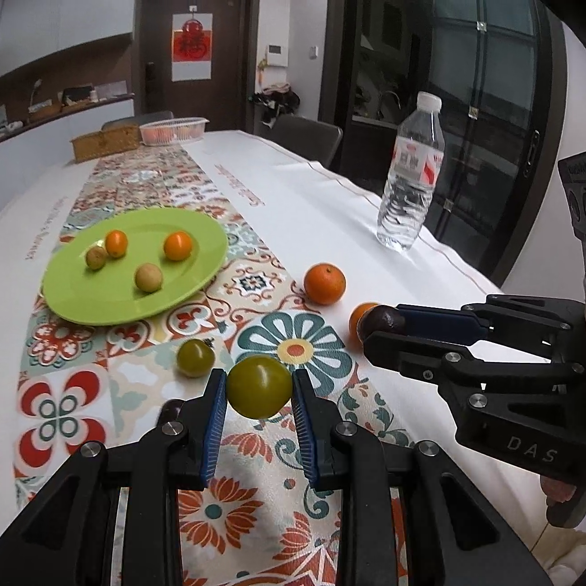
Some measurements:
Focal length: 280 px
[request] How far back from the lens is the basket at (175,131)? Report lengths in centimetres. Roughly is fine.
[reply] about 81 cm
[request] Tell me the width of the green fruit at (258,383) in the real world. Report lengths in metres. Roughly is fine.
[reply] about 0.03 m
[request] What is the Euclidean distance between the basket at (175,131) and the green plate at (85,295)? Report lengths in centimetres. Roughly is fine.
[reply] about 84 cm
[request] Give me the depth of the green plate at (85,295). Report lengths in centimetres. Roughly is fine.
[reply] about 24 cm
